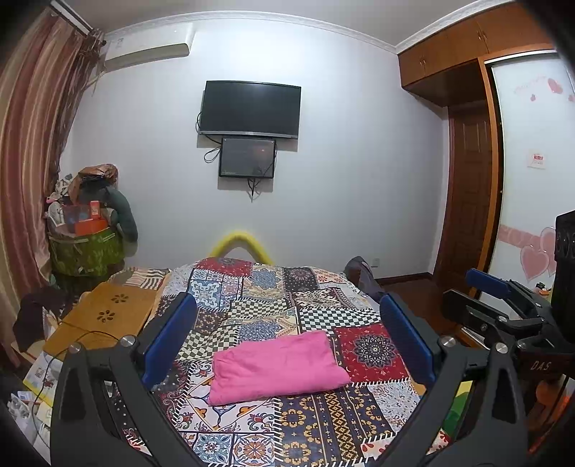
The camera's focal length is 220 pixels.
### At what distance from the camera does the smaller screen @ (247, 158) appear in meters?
Depth: 1.51 m.

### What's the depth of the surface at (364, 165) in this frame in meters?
1.79 m from the camera.

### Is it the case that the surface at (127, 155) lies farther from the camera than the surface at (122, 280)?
yes

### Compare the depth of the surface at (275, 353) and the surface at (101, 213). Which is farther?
I think the surface at (101, 213).

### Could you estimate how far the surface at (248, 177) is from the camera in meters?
Roughly 1.55 m.

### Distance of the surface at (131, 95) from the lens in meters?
1.23 m from the camera.

